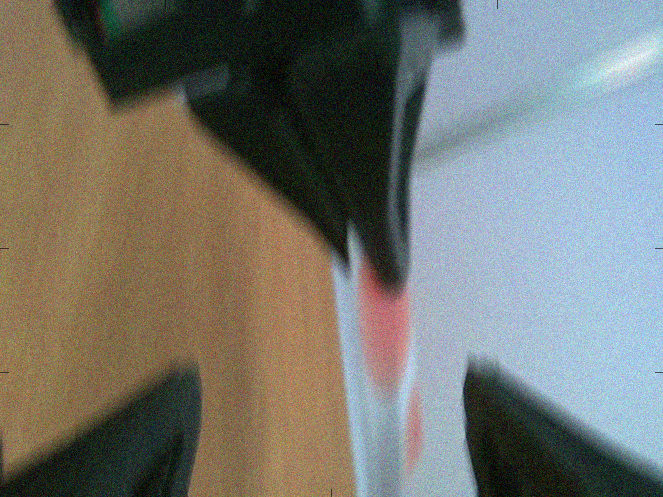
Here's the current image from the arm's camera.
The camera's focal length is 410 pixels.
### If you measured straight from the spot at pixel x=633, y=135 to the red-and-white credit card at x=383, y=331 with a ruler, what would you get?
about 619 millimetres

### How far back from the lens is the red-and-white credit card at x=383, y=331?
about 126 millimetres

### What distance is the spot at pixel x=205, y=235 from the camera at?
about 467 millimetres

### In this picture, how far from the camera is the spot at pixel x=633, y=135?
about 558 millimetres

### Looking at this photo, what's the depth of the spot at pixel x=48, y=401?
about 271 millimetres

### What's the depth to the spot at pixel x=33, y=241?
about 298 millimetres

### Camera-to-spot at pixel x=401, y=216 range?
about 108 millimetres

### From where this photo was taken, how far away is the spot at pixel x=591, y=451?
about 58 millimetres

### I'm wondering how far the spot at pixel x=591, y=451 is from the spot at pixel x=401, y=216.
about 65 millimetres

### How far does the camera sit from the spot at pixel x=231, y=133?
about 90 millimetres

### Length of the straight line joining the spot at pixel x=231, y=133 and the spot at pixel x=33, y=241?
about 288 millimetres

